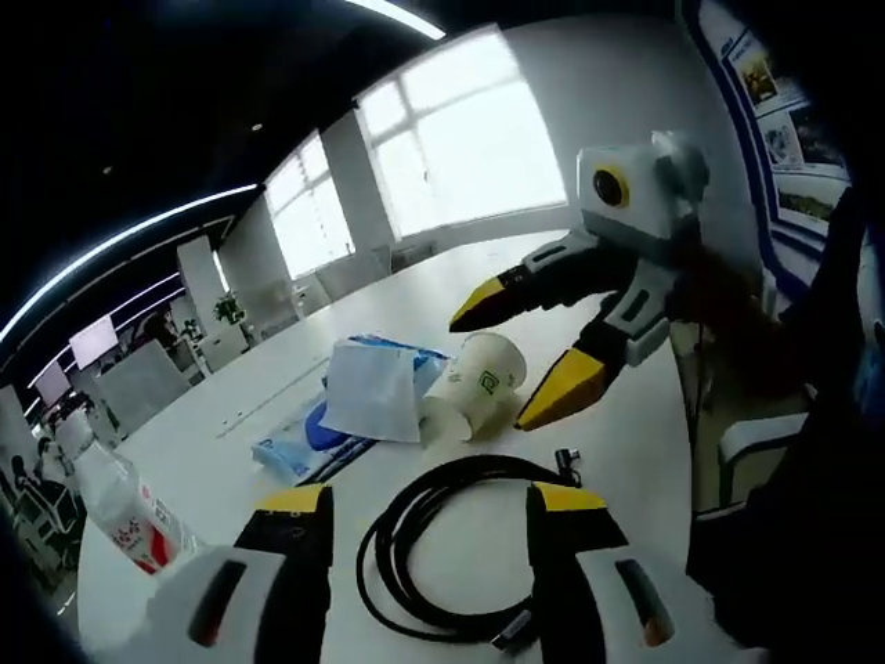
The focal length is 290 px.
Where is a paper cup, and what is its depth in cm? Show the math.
Pixel: (487, 370)
Edges: (435, 428), (511, 342)
Apparent size = sqrt((511 - 435)^2 + (428 - 342)^2) = 115 px
Actual size ≈ 10.1 cm
Depth = focal length * actual size / apparent size = 290 * 10.1 / 115 = 25.5 cm
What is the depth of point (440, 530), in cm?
16.8
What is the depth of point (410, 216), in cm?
273.0
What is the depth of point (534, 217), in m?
2.034
